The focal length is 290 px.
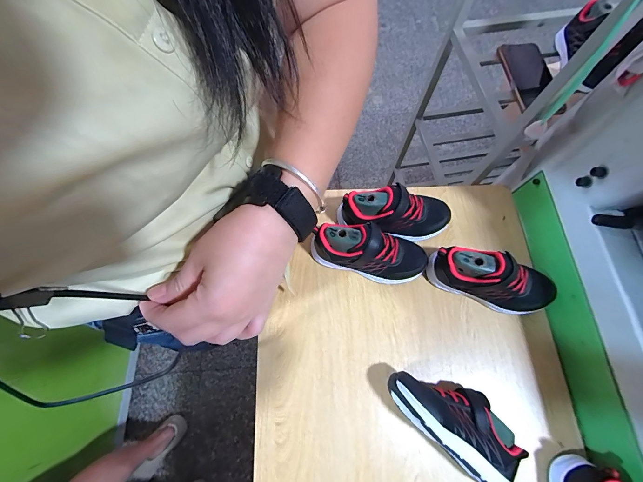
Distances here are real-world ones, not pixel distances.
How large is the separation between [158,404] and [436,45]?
7.619ft

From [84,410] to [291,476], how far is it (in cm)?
90.6

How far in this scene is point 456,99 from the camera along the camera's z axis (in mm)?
1629

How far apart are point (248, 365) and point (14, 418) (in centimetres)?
64.7

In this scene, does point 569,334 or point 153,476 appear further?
point 153,476

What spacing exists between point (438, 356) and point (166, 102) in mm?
480

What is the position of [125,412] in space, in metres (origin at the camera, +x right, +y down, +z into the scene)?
(-0.708, 0.620, 1.054)

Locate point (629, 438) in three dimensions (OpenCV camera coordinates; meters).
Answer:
(0.383, 0.246, 0.362)

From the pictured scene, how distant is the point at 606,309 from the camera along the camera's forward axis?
15.21 inches

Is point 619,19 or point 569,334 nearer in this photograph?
point 619,19

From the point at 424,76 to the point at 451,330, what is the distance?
1713 mm

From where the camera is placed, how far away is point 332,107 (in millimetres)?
240

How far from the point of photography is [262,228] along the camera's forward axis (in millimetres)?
216

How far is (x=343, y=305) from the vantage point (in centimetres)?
48.4

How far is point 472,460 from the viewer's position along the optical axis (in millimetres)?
355

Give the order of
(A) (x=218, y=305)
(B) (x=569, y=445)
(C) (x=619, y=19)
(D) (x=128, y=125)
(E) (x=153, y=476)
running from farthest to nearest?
(E) (x=153, y=476)
(B) (x=569, y=445)
(C) (x=619, y=19)
(A) (x=218, y=305)
(D) (x=128, y=125)

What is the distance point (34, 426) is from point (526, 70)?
1494 mm

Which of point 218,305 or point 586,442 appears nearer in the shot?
point 218,305

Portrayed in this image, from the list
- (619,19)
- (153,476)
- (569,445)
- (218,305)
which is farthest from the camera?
(153,476)

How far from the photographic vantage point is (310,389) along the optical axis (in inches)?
17.30

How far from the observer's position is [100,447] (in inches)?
35.89

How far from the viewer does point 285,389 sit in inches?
17.29

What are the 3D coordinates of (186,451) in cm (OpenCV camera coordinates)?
(-49.5, 77.6, 107.1)
